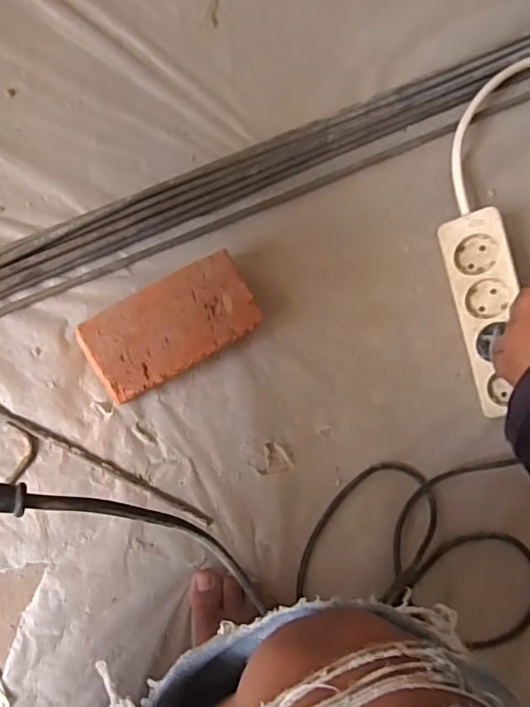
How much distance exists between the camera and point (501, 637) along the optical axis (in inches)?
23.81

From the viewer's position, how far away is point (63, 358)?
52.0 centimetres

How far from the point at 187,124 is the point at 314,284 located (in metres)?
0.204

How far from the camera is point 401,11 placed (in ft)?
2.361

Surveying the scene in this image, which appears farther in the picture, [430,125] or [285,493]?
[430,125]

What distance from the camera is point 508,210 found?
0.712 m

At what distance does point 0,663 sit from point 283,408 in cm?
36.2

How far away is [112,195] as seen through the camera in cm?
57.3

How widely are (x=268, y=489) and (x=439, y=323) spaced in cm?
25.2

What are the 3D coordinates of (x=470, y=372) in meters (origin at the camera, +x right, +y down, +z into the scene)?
(0.201, 0.030, 0.639)

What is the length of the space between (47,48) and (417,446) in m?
0.539

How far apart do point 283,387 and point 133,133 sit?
291 millimetres

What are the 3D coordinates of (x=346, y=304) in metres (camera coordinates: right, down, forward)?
(0.074, -0.040, 0.625)

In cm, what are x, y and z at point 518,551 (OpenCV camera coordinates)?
(25.5, 21.5, 62.5)

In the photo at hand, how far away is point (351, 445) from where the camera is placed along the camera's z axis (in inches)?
23.49

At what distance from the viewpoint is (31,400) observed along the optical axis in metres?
0.504

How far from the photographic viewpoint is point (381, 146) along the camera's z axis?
658 mm

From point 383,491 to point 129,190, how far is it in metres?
0.393

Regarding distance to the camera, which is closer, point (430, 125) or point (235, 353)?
point (235, 353)

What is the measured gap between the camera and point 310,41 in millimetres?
678
